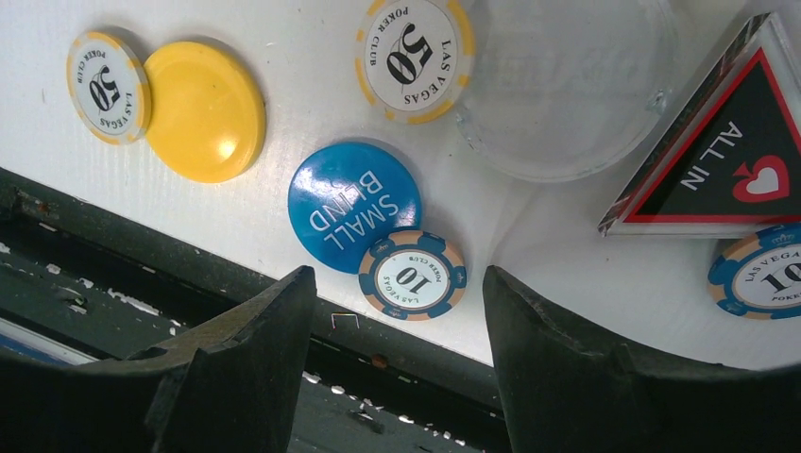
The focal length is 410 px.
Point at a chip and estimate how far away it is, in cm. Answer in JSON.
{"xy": [413, 273], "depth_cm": 15.0}
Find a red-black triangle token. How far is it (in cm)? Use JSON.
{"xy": [729, 178], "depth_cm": 11.8}
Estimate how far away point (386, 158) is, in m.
0.140
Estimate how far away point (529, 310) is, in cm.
10.0
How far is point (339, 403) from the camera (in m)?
0.189
